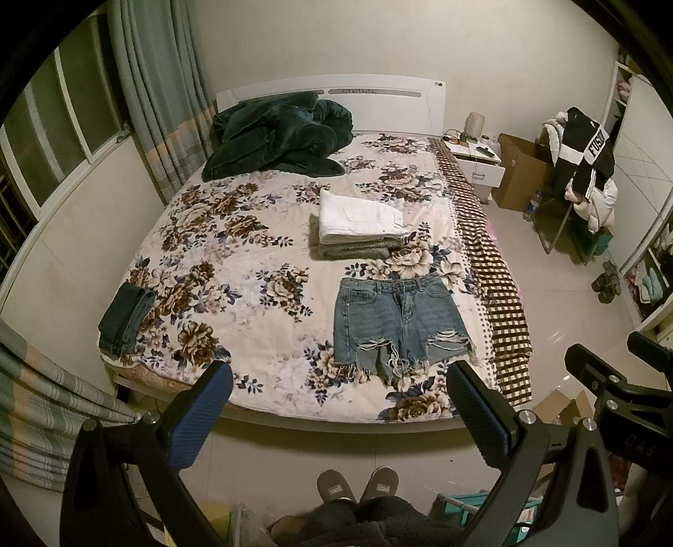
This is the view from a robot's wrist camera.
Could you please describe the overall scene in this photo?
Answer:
This is a bedroom with a large bed under a floral cover, with clothing and a dark green blanket lying on it. A window and curtains are on the left, while a nightstand, a cardboard box and a chair piled with clothes are on the right. Dark gripper arms reach in at the bottom, and a person's slippered feet can be seen on the tiled floor.
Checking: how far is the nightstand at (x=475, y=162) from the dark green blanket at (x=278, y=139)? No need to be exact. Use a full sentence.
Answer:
The 3D distance between the nightstand at (x=475, y=162) and the dark green blanket at (x=278, y=139) comes to 1.4 metres.
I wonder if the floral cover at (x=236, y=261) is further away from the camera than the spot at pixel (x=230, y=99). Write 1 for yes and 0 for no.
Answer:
0
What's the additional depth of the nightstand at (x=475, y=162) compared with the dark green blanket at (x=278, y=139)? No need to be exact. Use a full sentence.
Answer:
Seen from the camera, the nightstand at (x=475, y=162) lies further off than the dark green blanket at (x=278, y=139) by about 0.3 metres.
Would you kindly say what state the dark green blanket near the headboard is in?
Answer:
Bunched up in a heap
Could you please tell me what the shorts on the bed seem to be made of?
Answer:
Blue denim
